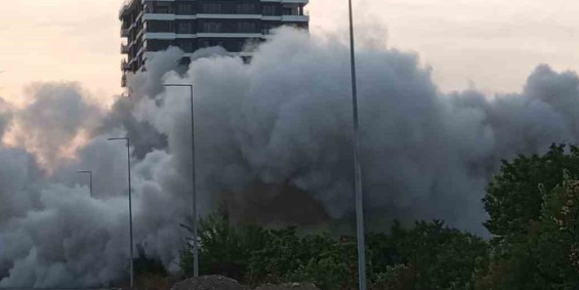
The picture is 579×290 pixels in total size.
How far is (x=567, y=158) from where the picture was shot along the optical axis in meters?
61.6

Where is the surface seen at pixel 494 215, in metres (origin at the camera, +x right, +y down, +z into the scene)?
(9.97, 3.44, 62.72)

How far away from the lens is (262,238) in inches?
2976

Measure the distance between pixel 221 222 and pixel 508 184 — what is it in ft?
69.6

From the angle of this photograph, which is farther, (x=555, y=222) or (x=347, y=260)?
(x=347, y=260)

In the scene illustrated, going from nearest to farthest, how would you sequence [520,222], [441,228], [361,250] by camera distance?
[361,250], [520,222], [441,228]

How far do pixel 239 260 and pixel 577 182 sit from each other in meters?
38.8

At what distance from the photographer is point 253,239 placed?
2971 inches

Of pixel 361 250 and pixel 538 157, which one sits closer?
pixel 361 250

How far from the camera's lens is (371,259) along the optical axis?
223 feet

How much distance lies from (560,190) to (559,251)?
3.96m

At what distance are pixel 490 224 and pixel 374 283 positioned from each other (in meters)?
15.2

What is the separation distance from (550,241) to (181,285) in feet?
92.6

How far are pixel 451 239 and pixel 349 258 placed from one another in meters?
6.62

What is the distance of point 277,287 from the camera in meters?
48.4

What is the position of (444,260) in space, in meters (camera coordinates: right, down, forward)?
(5.99, 4.48, 49.95)

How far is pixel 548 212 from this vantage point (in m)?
39.5

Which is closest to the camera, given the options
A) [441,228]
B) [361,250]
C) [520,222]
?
[361,250]

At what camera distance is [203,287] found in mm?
58902

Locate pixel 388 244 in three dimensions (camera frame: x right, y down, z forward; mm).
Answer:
(5454, 5454, 70832)

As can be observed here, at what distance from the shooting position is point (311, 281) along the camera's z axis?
54.9 m

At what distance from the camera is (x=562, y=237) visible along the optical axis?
37423 mm

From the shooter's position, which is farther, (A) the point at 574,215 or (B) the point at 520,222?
(B) the point at 520,222
